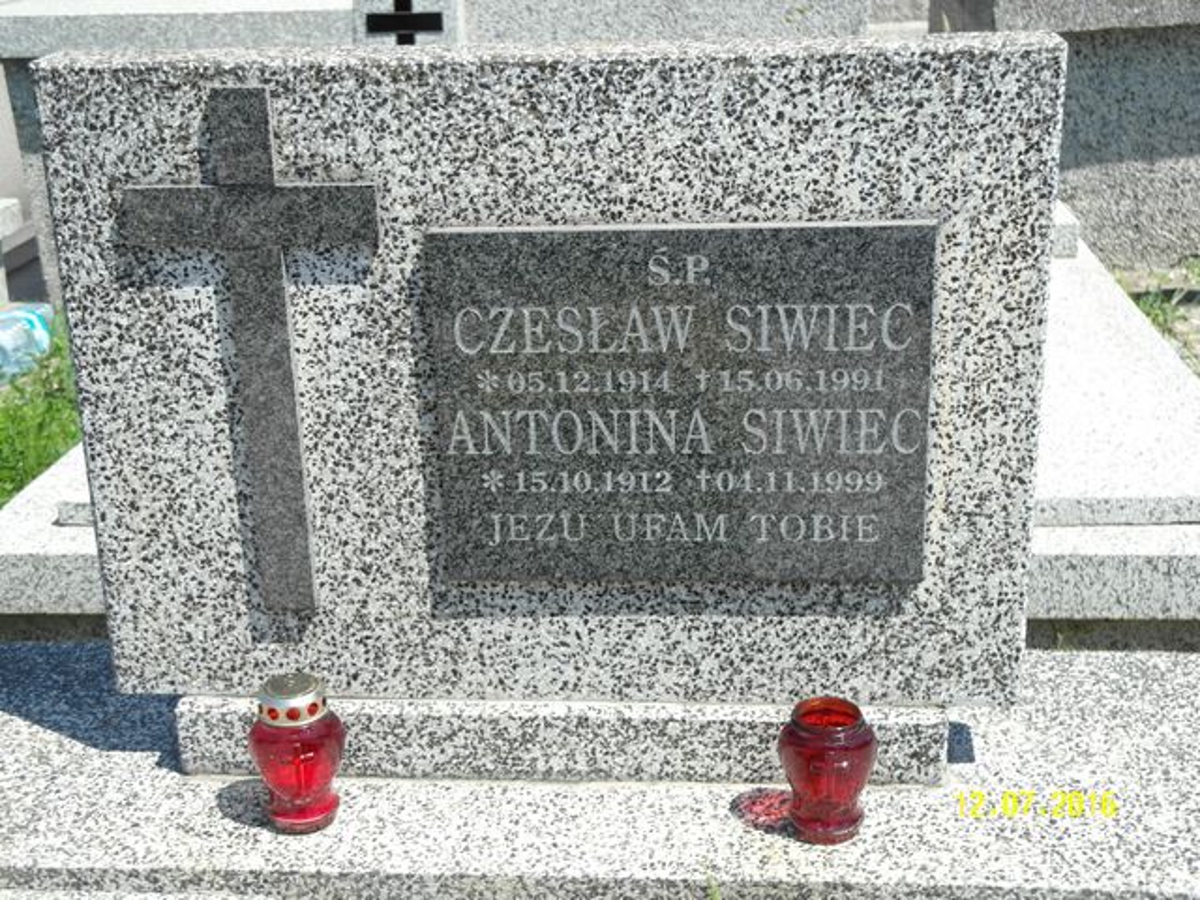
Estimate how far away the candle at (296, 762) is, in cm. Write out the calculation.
Opposite edges: (296, 672), (296, 833)
Real size: about 13.5 cm
Apparent size = 833 - 672 = 161 px
Focal length: about 1700 px
Distance = focal length * real size / apparent size = 1700 * 13.5 / 161 = 142.5 cm
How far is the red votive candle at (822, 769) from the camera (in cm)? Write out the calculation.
Opposite edges: (827, 696), (827, 844)
Real size: about 12.1 cm
Apparent size = 844 - 696 = 148 px
Distance = focal length * real size / apparent size = 1700 * 12.1 / 148 = 139.0 cm
